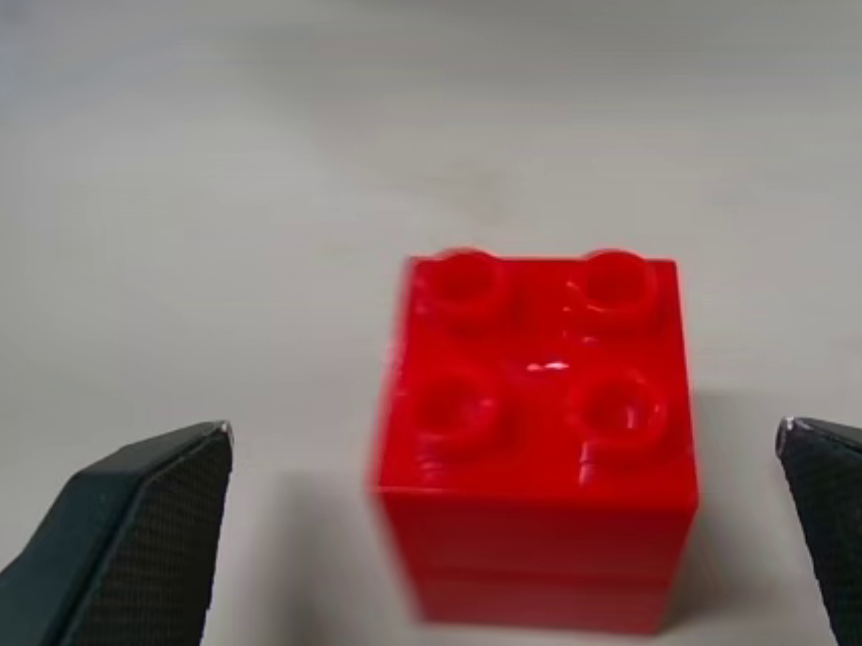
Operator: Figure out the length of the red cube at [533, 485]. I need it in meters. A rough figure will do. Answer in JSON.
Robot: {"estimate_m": 0.05}
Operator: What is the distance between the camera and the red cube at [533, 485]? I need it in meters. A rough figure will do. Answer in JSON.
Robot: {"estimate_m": 0.08}
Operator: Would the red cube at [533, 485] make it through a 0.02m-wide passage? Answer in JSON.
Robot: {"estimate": false}
